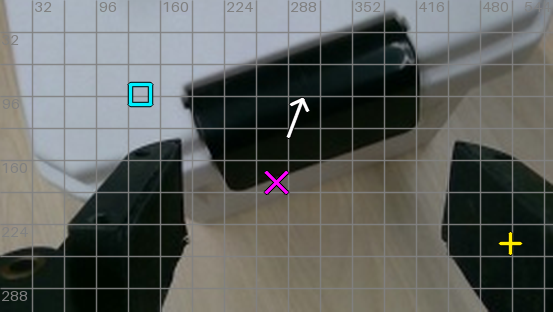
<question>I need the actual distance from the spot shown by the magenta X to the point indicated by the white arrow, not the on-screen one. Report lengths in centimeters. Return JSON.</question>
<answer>{"estimate_cm": 10.5}</answer>
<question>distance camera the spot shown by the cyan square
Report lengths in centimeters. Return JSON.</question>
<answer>{"estimate_cm": 14.3}</answer>
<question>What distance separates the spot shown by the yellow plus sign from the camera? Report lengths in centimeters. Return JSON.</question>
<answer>{"estimate_cm": 8.0}</answer>
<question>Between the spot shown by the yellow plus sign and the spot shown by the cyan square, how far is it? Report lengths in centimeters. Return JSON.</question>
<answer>{"estimate_cm": 10.7}</answer>
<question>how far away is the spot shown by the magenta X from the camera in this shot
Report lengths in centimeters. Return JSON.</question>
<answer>{"estimate_cm": 23.9}</answer>
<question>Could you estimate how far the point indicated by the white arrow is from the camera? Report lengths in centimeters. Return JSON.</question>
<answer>{"estimate_cm": 13.8}</answer>
